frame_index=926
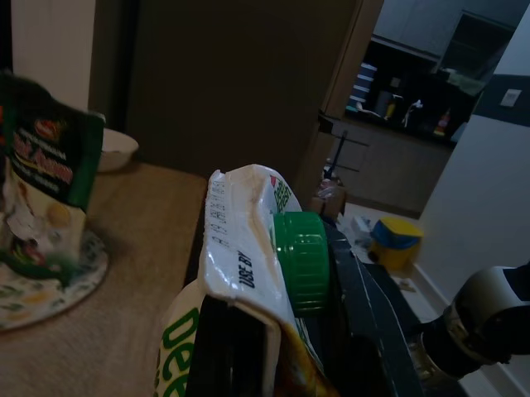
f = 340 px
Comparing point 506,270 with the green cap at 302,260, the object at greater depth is point 506,270.
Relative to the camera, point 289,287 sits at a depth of 0.075 m.
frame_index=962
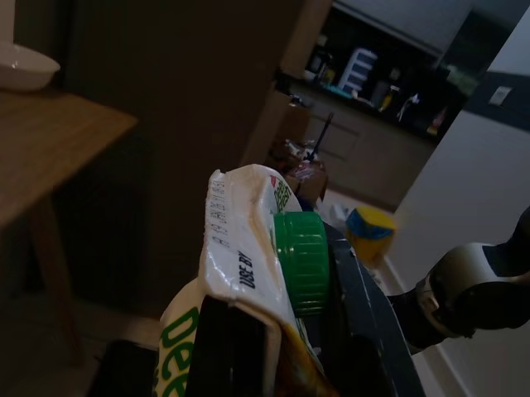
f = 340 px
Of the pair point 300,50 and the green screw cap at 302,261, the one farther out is point 300,50.
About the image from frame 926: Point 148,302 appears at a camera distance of 0.332 m.
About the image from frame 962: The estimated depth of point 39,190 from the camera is 0.427 m.
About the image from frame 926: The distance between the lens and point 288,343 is 0.064 m.
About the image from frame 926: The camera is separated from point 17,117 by 0.284 m.
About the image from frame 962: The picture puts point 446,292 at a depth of 0.314 m.
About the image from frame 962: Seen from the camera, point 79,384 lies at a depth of 0.942 m.
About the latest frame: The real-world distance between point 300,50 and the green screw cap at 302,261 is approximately 0.896 m.
